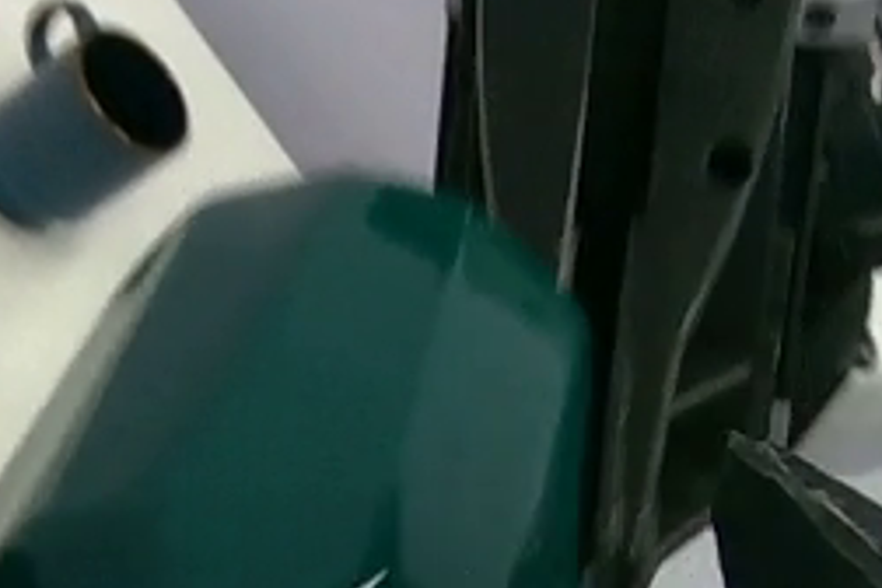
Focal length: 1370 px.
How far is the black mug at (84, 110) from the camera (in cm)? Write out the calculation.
Physical size ≈ 9.5 cm
Endpoints: (12, 223), (132, 38)
Size in pixels = sqrt((132 - 12)^2 + (223 - 38)^2) = 221 px
Distance = focal length * physical size / size in pixels = 1370 * 9.5 / 221 = 58.9 cm
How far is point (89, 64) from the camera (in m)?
0.578
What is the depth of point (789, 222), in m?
0.262
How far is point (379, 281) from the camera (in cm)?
14.8
